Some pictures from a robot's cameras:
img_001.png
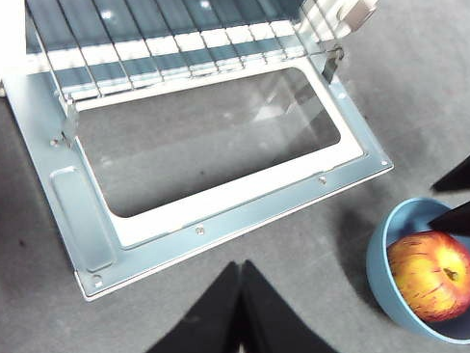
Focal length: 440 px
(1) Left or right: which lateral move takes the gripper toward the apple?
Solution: right
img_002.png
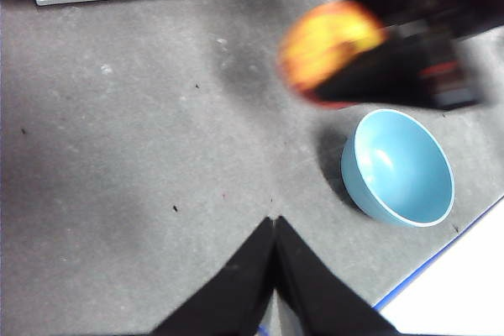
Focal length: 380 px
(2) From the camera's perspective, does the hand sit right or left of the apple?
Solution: left
